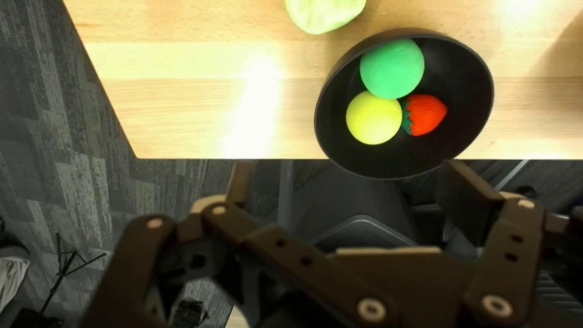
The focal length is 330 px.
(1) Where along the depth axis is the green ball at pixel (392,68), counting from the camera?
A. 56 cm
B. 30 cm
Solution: B
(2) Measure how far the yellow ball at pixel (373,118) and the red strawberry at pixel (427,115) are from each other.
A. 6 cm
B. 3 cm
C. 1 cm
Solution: A
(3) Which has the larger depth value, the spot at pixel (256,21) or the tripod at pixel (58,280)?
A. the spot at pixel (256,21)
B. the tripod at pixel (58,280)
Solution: B
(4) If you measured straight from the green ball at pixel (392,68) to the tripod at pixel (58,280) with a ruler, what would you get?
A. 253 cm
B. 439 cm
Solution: A
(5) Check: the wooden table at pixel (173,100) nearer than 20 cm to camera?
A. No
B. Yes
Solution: A
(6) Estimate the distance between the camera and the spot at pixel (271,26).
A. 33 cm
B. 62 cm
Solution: A
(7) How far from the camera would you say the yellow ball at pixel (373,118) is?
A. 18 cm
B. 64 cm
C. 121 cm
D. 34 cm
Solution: D
